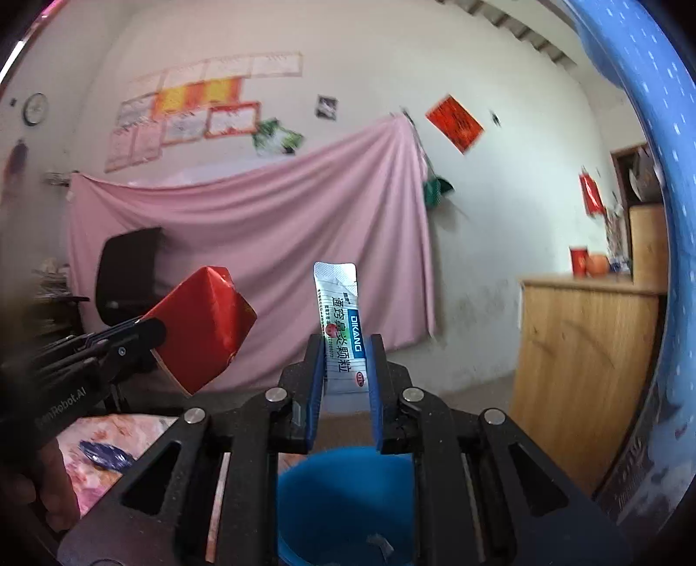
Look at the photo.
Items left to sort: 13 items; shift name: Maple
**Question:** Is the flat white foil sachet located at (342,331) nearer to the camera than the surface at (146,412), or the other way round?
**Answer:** flat white foil sachet located at (342,331)

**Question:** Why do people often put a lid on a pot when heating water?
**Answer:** A lid keeps the heat in, so the water boils sooner.

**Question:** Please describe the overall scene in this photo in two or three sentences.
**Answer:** A gripper holds up a narrow printed sachet in a room with pale walls, while another gripper at the left holds something red. A large pink cloth hangs across the far wall, with papers stuck up above it. A wooden cabinet stands on the right.

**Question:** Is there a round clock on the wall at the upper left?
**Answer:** Yes, a round clock hangs on the wall at the upper left.

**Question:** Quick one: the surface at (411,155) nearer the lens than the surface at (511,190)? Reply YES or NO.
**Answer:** YES

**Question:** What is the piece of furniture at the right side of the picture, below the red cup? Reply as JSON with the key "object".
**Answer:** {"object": "wooden cabinet"}

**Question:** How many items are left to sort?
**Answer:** There are 13 items left to sort.

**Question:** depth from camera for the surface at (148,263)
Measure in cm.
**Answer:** 86.1

